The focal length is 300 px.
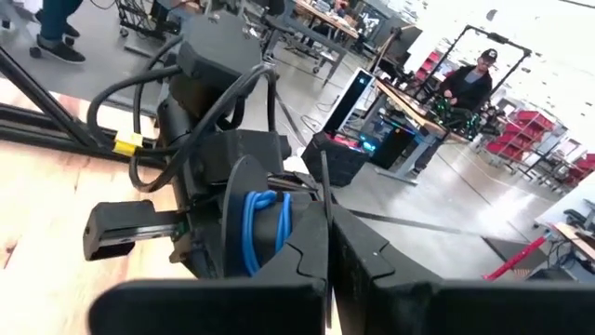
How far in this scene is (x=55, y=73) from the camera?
1945 millimetres

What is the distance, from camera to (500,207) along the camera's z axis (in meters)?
4.506

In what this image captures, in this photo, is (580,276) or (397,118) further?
(397,118)

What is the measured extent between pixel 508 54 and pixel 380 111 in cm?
144.8

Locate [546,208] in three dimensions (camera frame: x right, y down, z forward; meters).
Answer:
(4.064, 0.718, 4.822)

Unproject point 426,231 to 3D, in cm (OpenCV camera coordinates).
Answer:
(121.5, 62.1, 279.3)

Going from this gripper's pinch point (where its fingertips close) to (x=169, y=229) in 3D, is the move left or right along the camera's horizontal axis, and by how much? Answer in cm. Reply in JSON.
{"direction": "left", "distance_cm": 10.5}

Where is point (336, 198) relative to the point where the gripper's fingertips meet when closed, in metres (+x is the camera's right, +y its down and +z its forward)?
(0.317, 0.261, 2.372)

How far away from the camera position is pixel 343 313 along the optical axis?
7.8 cm

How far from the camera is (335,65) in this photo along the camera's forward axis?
4839mm

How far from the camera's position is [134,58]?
2598 mm

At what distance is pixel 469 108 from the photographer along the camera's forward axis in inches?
122.93

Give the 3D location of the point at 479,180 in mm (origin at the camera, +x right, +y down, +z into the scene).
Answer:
(3112, 260, 5064)

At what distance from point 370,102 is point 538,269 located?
252.1 centimetres

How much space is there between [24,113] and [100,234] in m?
0.499

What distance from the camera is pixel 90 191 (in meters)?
0.488

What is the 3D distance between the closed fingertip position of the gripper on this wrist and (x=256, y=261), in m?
0.032

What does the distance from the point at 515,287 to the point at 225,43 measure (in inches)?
10.01

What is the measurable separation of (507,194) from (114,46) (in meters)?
5.984

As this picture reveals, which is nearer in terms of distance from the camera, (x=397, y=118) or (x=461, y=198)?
(x=397, y=118)

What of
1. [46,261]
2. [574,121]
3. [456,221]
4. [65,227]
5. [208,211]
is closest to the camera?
[208,211]

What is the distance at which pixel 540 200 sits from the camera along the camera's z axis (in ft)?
16.149

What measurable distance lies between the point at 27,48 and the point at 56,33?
8.07 inches

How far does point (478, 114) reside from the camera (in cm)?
318.0

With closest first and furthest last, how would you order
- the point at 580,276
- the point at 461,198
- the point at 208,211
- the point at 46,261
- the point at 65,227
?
the point at 208,211, the point at 46,261, the point at 65,227, the point at 580,276, the point at 461,198

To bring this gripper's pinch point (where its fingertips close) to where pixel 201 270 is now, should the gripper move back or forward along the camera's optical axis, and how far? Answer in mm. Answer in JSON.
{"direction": "forward", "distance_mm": 134}

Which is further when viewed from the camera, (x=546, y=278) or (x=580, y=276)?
(x=580, y=276)
